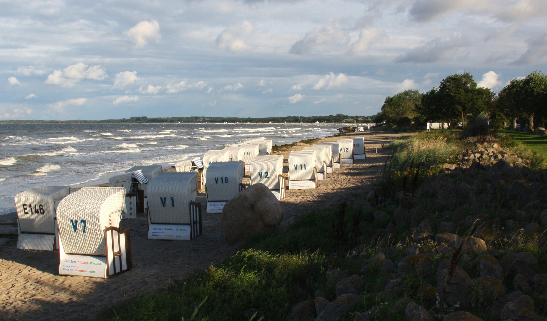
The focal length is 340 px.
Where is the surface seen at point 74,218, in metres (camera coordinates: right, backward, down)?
(-3.66, -6.32, 1.08)

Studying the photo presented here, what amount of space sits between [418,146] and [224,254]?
1112 centimetres

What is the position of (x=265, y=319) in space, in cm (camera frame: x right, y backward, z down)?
(-10, -433, 201)

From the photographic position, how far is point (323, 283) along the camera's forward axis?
4.73 meters

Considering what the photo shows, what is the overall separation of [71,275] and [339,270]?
520 cm

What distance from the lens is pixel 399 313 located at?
334cm

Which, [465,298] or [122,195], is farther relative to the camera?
[122,195]

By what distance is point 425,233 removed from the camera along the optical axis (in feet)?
16.9

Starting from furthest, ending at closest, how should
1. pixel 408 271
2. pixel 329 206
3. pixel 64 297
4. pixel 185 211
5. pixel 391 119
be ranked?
pixel 391 119
pixel 329 206
pixel 185 211
pixel 64 297
pixel 408 271

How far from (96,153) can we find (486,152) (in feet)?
110

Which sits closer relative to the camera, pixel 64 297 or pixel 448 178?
pixel 64 297

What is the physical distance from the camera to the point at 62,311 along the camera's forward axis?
529 cm

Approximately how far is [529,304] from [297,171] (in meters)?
11.2

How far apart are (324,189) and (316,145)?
5.32 metres

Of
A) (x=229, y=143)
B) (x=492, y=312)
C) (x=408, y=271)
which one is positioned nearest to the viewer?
(x=492, y=312)

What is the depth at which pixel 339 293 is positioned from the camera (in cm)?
411

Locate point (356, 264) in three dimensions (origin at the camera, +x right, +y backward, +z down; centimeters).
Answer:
(119, -492, 150)

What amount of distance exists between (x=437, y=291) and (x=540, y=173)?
680cm

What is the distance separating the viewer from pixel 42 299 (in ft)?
18.8

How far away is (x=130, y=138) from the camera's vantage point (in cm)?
5744

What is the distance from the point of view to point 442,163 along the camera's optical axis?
11547 millimetres

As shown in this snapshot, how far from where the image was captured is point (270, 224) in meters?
7.98
